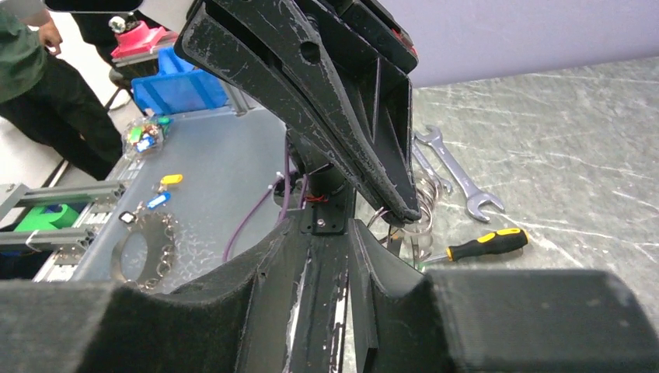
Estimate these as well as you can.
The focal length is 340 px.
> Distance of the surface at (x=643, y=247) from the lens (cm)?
40.6 centimetres
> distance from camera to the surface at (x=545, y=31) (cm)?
63.0 centimetres
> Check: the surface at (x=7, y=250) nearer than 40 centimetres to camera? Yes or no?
No
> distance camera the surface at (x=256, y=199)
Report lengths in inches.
24.0 inches
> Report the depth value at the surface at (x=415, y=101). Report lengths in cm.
69.3 centimetres
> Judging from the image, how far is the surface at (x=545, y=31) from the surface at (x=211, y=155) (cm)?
70.9 centimetres
